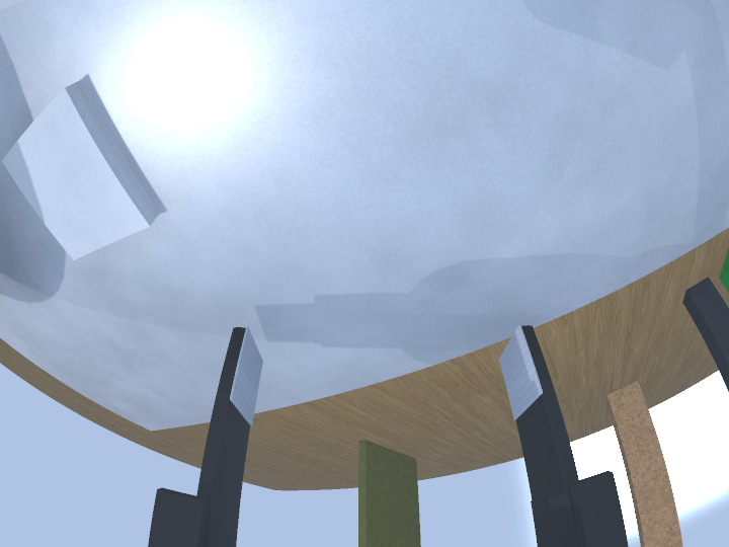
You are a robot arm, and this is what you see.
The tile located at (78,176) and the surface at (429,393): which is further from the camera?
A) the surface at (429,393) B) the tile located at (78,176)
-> A
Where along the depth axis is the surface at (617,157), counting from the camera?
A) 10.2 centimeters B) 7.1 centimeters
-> B
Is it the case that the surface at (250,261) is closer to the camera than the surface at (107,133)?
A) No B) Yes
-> A
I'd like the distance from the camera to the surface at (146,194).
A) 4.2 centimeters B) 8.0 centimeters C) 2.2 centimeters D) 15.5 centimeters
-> B
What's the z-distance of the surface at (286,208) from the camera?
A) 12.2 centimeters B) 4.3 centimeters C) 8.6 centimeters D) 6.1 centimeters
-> C
